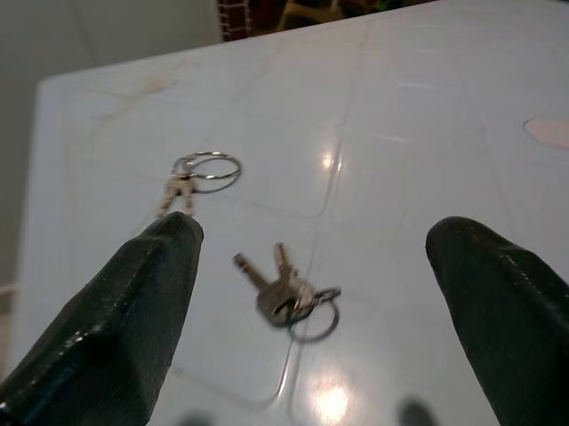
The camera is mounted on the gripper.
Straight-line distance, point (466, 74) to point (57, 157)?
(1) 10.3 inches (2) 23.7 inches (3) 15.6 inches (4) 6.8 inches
(3)

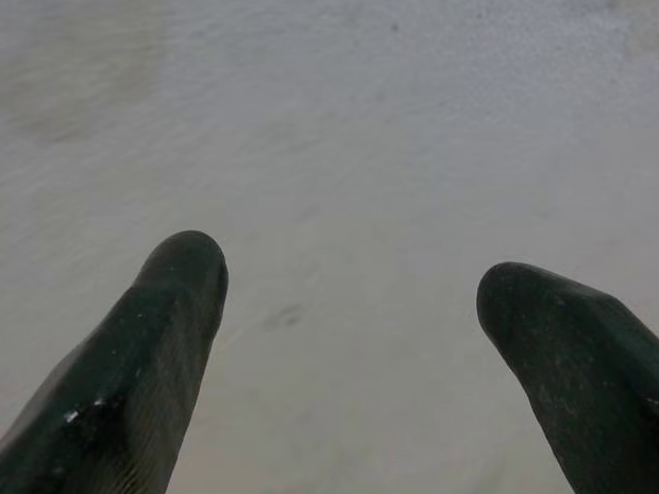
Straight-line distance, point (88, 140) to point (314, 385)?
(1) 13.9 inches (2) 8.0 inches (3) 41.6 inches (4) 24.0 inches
(2)

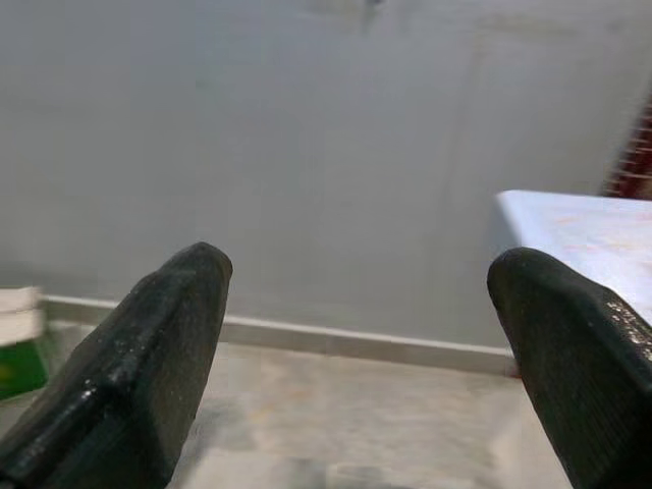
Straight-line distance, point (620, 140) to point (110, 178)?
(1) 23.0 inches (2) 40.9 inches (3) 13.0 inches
(2)

